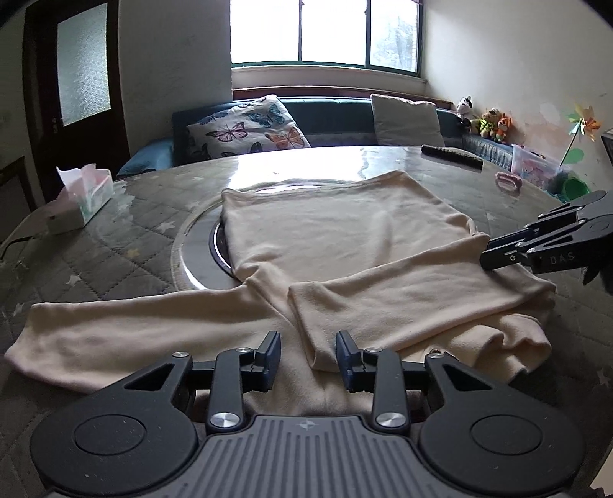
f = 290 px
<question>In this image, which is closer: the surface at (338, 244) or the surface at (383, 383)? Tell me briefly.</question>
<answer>The surface at (383, 383) is closer.</answer>
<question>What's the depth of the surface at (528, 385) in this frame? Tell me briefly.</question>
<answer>About 14.2 cm from the camera.</answer>
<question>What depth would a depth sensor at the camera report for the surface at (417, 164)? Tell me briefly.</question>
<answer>53.7 cm.</answer>
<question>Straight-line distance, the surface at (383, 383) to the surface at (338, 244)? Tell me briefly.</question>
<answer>Looks like 20.7 cm.</answer>
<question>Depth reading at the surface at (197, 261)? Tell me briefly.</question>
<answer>Estimated at 26.0 cm.</answer>
